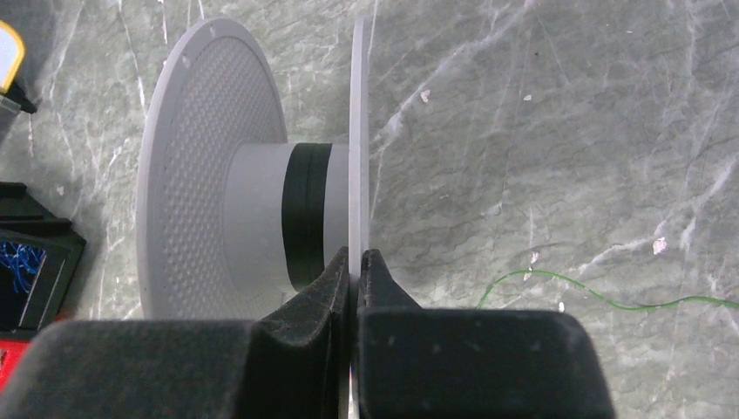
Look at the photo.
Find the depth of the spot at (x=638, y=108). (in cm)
25.4 centimeters
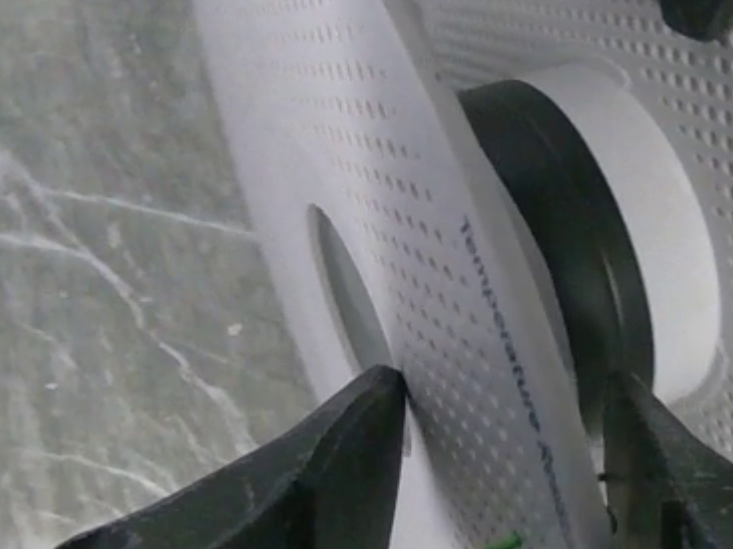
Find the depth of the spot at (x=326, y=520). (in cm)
10.6 centimeters
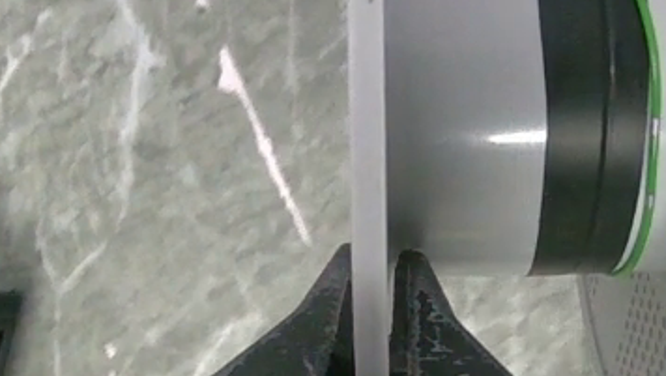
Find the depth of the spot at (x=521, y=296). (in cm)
40.1 centimeters
